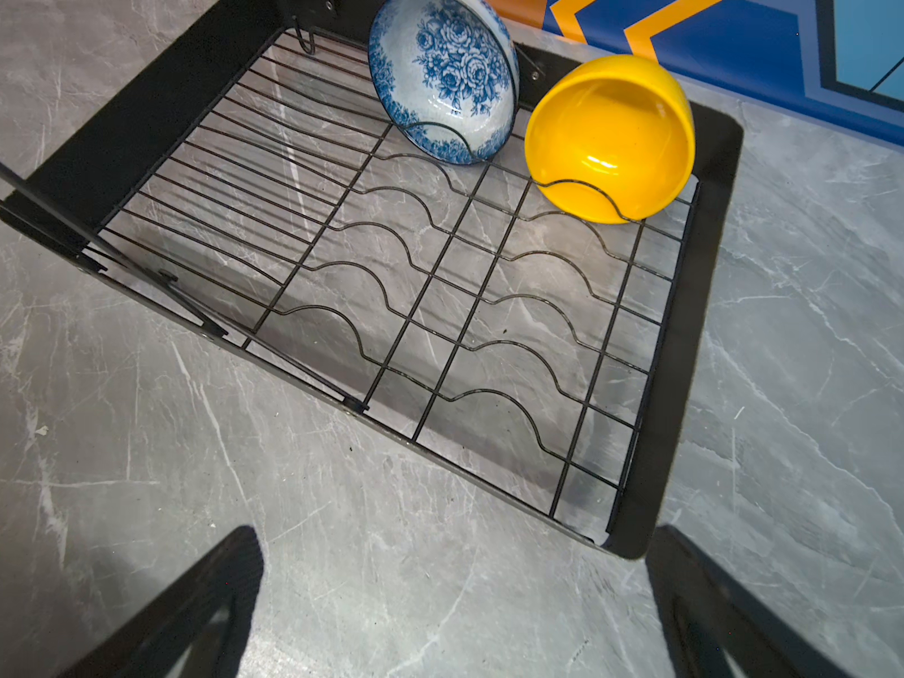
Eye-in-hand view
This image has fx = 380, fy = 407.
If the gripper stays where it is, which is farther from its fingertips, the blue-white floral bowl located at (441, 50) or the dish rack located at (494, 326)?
the blue-white floral bowl
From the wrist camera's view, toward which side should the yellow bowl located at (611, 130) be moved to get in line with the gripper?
left
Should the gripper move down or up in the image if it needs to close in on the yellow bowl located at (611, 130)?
up
